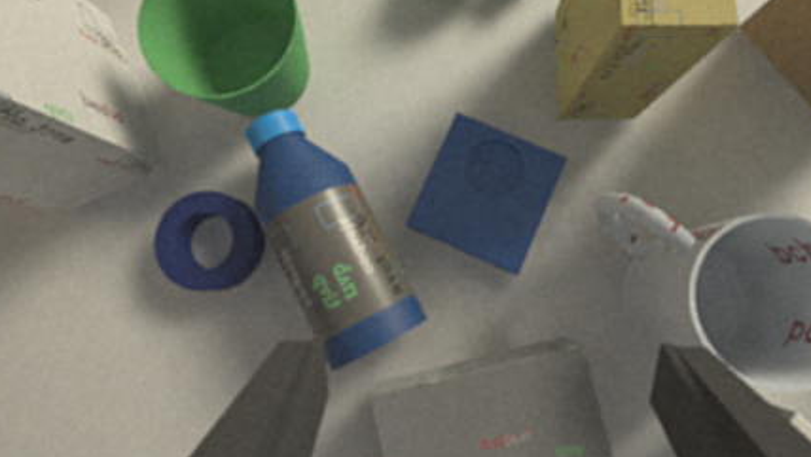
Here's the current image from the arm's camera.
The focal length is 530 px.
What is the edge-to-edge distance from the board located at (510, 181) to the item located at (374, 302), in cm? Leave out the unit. 1.5
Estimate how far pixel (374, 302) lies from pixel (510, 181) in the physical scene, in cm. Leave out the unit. 11.0
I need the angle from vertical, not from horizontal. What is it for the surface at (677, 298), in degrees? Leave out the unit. 0
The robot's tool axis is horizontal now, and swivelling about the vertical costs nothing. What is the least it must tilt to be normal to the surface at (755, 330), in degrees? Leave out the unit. 1
